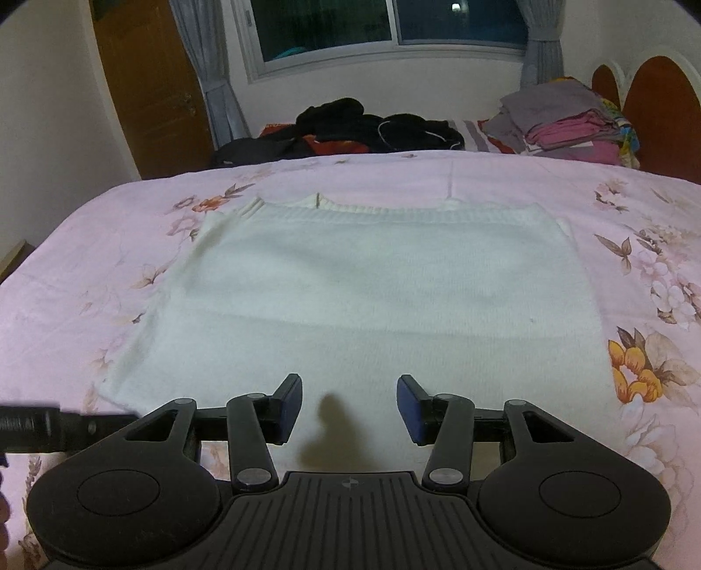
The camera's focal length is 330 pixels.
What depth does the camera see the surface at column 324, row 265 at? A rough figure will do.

Estimated at 29 cm.

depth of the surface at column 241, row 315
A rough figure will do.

It's roughly 26 cm from the lens.

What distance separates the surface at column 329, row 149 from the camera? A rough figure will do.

Roughly 111 cm from the viewpoint.

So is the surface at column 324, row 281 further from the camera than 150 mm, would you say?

Yes.

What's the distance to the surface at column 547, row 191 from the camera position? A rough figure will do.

35 cm or so.

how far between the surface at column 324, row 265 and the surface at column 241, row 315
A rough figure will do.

Straight line: 9 cm.

